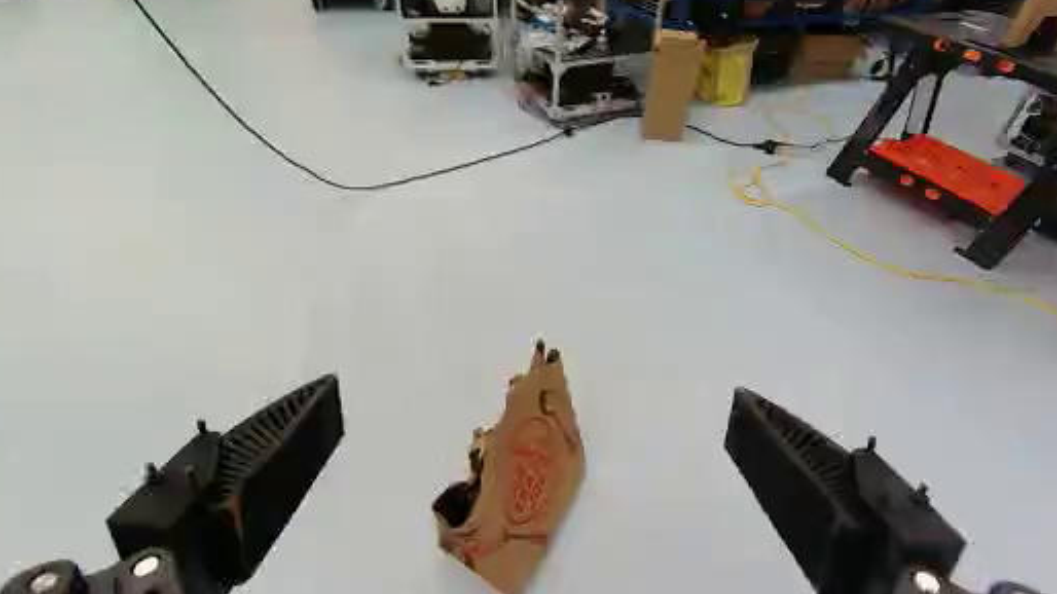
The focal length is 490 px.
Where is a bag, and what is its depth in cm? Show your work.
Position in the image: (519, 475)
Edge pixels: (469, 568), (568, 391)
Size in the image = √((568 - 469)² + (568 - 391)²) = 203 px
Physical size ≈ 33.1 cm
Distance = focal length × physical size / size in the image = 490 × 33.1 / 203 = 79.9 cm
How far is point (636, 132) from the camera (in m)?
2.368
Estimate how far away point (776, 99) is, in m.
2.715
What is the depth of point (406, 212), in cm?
181.6
